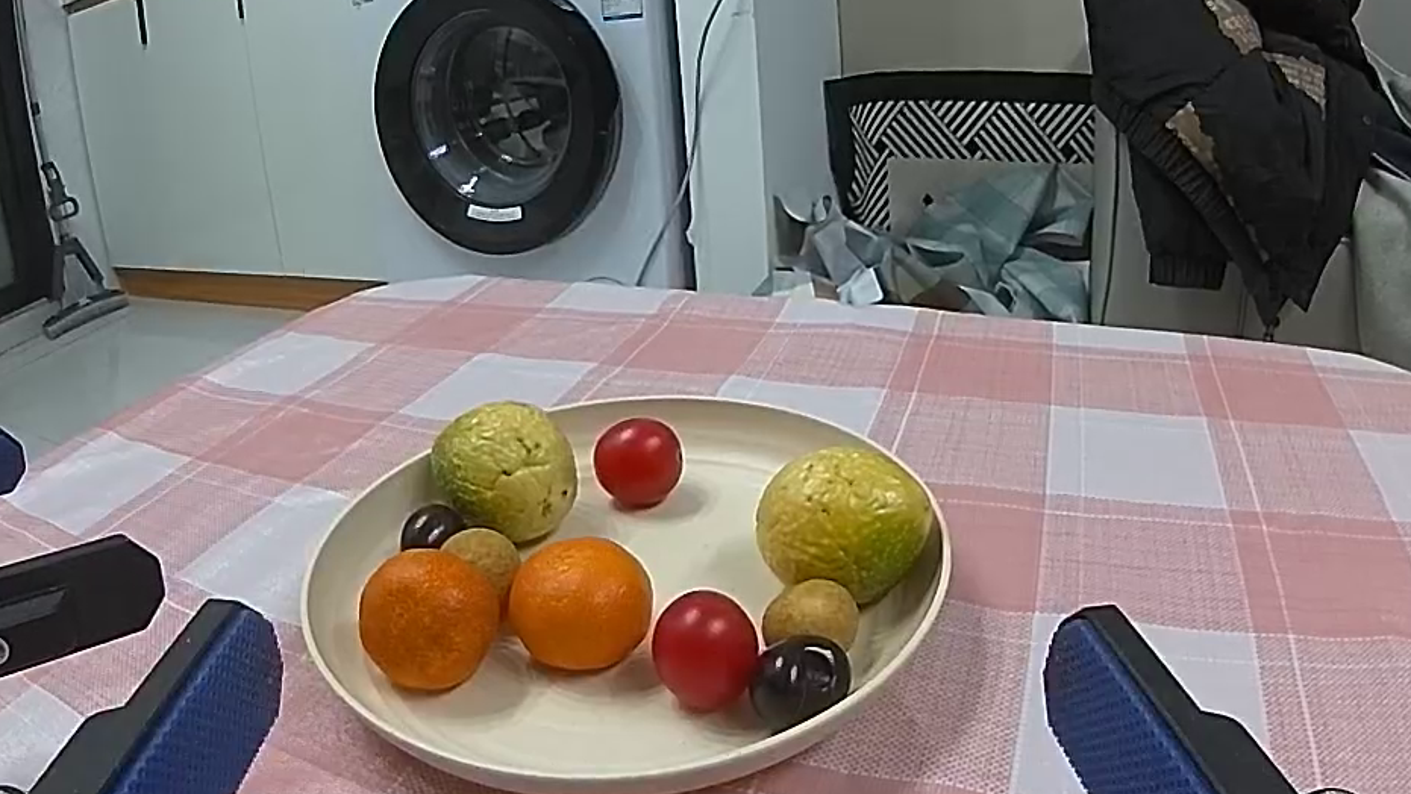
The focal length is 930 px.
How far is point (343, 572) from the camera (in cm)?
29.2
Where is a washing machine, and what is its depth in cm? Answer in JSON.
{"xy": [506, 5], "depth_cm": 151.0}
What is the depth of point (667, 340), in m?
0.52
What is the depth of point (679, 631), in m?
0.24
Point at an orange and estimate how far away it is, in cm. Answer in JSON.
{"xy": [582, 599], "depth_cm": 25.8}
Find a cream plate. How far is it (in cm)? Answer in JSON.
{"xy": [606, 737], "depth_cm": 24.2}
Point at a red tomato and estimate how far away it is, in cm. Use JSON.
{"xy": [708, 647], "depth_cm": 23.7}
